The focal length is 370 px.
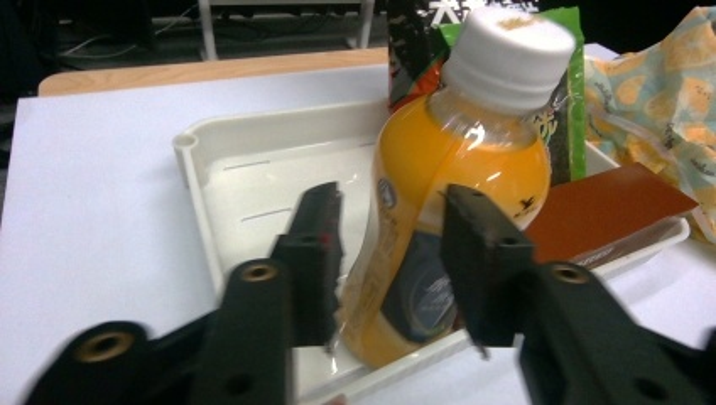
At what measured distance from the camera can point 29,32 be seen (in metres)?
1.239

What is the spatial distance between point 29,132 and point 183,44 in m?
1.673

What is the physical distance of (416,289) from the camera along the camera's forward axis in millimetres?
134

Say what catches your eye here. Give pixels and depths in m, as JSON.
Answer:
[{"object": "brown bar", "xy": [608, 203], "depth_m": 0.227}, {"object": "orange drink bottle", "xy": [456, 144], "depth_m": 0.110}, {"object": "white tray", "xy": [254, 169], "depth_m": 0.284}]

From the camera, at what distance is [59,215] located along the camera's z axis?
0.231 m

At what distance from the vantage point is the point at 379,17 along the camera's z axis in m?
2.280

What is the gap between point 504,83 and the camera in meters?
0.098

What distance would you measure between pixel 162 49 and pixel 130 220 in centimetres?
173.0

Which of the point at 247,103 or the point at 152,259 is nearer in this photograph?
the point at 152,259

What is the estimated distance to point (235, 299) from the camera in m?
0.065

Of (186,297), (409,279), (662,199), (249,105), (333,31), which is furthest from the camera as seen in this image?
(333,31)

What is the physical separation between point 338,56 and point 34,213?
0.379 meters

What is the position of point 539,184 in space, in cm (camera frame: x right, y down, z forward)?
(5.0, -0.5, 10.1)

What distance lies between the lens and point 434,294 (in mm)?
136

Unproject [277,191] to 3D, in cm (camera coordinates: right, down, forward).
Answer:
(-5.9, -0.9, 27.0)

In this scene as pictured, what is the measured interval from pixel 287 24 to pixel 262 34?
202mm

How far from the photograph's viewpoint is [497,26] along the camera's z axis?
9.5 centimetres

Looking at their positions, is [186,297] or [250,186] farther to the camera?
[250,186]
